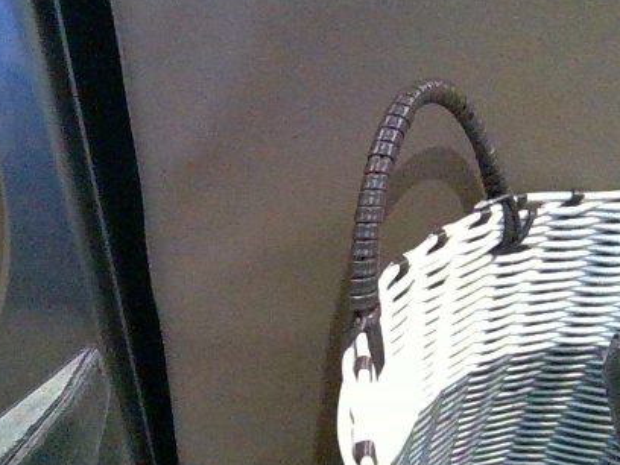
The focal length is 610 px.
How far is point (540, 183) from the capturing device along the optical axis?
0.31 m

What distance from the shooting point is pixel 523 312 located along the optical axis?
0.34m

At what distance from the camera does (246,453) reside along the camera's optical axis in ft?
1.38

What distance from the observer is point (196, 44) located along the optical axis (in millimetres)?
279

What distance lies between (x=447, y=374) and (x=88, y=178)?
8.91 inches

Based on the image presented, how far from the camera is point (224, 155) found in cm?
30.8

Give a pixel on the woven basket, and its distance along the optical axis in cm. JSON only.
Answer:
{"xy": [567, 306], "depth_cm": 33.6}

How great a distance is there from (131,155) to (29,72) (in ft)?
0.28

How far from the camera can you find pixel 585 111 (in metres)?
0.29

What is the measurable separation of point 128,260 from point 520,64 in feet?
0.79

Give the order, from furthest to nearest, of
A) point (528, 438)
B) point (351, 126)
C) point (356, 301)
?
point (528, 438) > point (351, 126) > point (356, 301)

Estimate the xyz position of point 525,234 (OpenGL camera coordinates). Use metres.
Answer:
(0.110, -0.001, -0.314)

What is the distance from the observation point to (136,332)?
1.253 ft

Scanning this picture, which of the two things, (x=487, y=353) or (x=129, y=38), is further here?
(x=487, y=353)

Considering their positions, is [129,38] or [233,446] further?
[233,446]

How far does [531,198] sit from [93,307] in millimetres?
243

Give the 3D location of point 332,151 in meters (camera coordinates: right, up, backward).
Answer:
(0.011, 0.041, -0.302)

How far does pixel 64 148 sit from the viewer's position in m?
0.29
